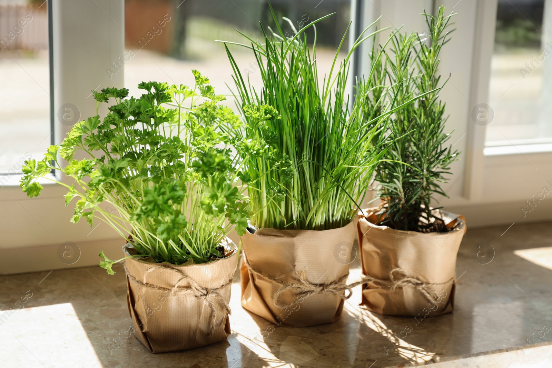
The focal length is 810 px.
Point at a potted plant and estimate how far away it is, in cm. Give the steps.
Position in the image: (303, 179)
Edge pixels: (297, 325), (308, 25)
Size in the image = √((308 - 297)² + (325 - 25)²) = 300 px
Real size ≈ 30.9 cm
Depth = focal length × real size / size in the image = 810 × 30.9 / 300 = 83.4 cm
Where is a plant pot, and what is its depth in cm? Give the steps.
Position in the image: (297, 274)
Edge pixels: (242, 286), (350, 261)
Size in the image = √((350 - 242)² + (286 - 261)²) = 111 px
Real size ≈ 11.5 cm
Depth = focal length × real size / size in the image = 810 × 11.5 / 111 = 83.9 cm
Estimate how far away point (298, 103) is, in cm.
82.5
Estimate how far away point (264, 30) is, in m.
1.038
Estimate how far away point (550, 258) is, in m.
1.074
